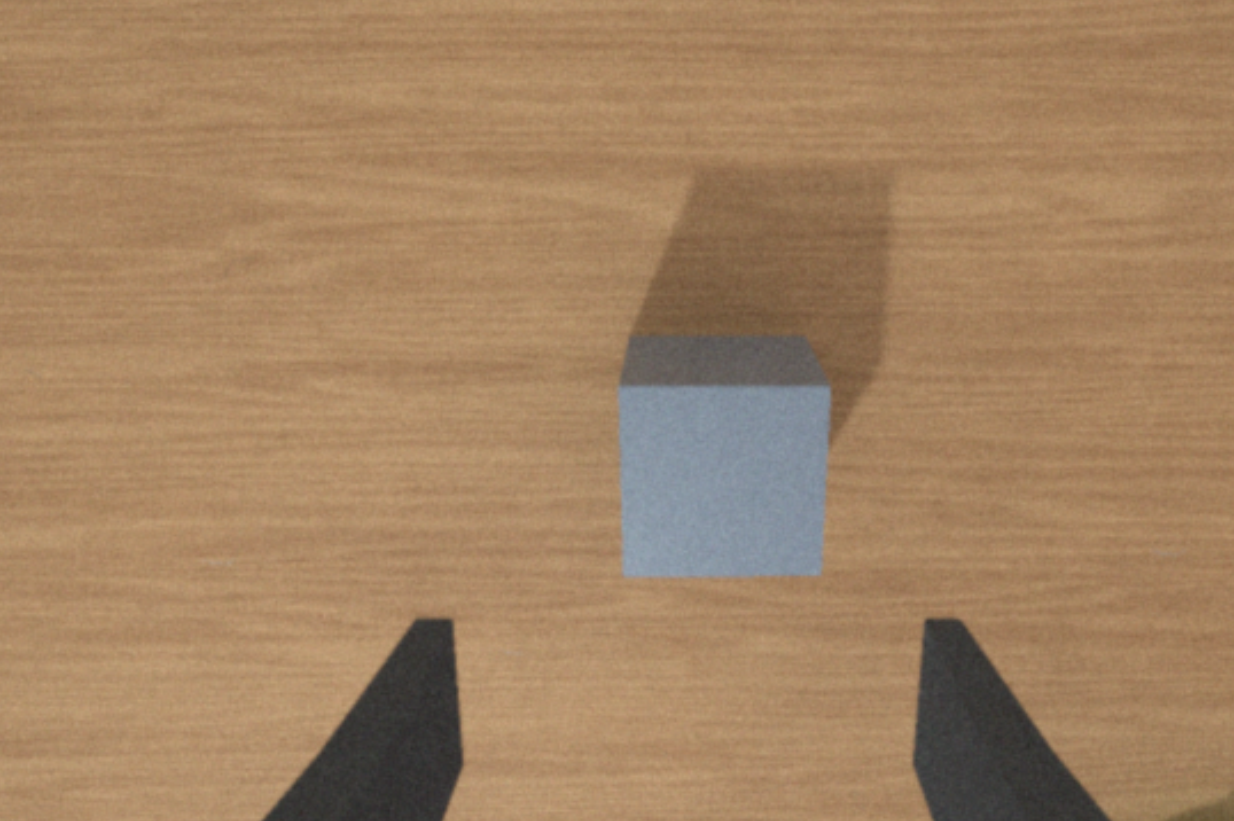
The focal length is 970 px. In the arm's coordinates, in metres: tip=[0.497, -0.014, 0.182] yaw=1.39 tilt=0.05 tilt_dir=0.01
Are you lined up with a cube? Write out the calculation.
Cube: pixel (723, 455)
Spot straight below the gripper: (686, 451)
Gap right in the image ≈ 0.009 m
Gap up in the image ≈ 0.000 m
Image right, in the arm's axes = (cos(yaw), sin(yaw)) = (cos(1.39), sin(1.39)) = (0.180, 0.984)
Image up, in the arm's axes = (-sin(yaw), cos(yaw)) = (-0.984, 0.180)
Move = gap right * image right + gap up * image up = 0.009 * (0.180, 0.984) + 0.000 * (-0.984, 0.180) = (0.002, 0.009) m
Target = tip + move = (0.497, -0.014) + (0.002, 0.009) = (0.499, -0.005) m
Length of the move = sqrt(0.002^2 + 0.009^2) = 0.009 m
Lined up (within 0.02 m)? 0.009 < 0.02, so yes
